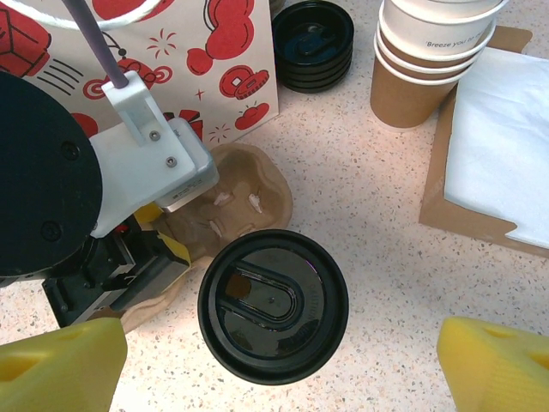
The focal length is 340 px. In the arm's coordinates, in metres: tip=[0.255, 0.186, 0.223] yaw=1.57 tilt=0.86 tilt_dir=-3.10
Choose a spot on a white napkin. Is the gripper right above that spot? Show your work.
White napkin: pixel (498, 154)
Spot straight below the gripper: (289, 343)
Offset right in the image ~ 0.198 m
Offset up in the image ~ 0.165 m
Image right, in the arm's axes = (cos(yaw), sin(yaw)) = (cos(1.57), sin(1.57)) = (0.001, 1.000)
Image up, in the arm's axes = (-sin(yaw), cos(yaw)) = (-1.000, 0.001)
Move = offset right * image right + offset up * image up = 0.198 * (0.001, 1.000) + 0.165 * (-1.000, 0.001) = (-0.165, 0.198) m
Target = tip + move = (0.255, 0.186) + (-0.165, 0.198) = (0.090, 0.384) m
Distance to move = sqrt((-0.165)**2 + 0.198**2) = 0.258 m
Lined up (within 0.02 m)? 0.258 >= 0.02, so no
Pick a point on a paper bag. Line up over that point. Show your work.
Paper bag: pixel (201, 53)
Spot straight below the gripper: (289, 343)
Offset right in the image ~ -0.062 m
Offset up in the image ~ 0.204 m
Image right, in the arm's axes = (cos(yaw), sin(yaw)) = (cos(1.57), sin(1.57)) = (0.001, 1.000)
Image up, in the arm's axes = (-sin(yaw), cos(yaw)) = (-1.000, 0.001)
Move = offset right * image right + offset up * image up = -0.062 * (0.001, 1.000) + 0.204 * (-1.000, 0.001) = (-0.204, -0.062) m
Target = tip + move = (0.255, 0.186) + (-0.204, -0.062) = (0.051, 0.124) m
Distance to move = sqrt((-0.204)**2 + (-0.062)**2) = 0.213 m
Lined up before moving (within 0.02 m)? 0.213 >= 0.02, so no
